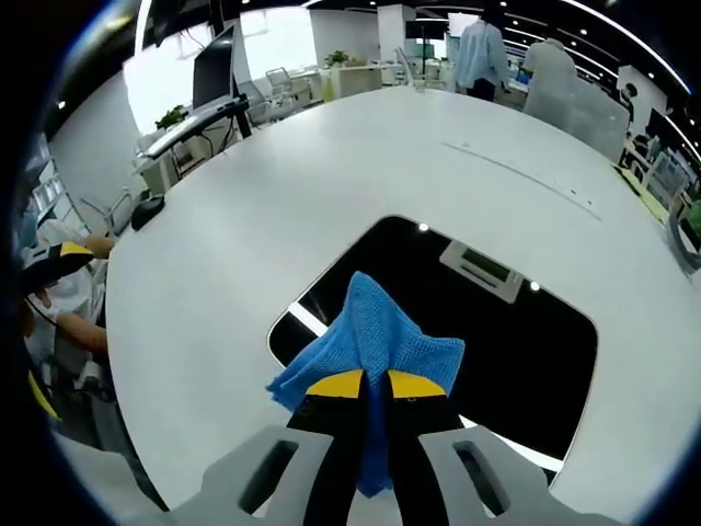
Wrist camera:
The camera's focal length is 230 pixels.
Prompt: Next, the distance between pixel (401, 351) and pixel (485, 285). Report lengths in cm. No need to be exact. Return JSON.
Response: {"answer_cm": 10}

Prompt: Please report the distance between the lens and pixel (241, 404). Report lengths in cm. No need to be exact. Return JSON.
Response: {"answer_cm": 13}

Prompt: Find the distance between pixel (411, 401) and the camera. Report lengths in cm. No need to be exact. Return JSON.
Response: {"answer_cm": 8}

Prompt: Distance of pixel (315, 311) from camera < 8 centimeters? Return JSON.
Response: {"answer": false}

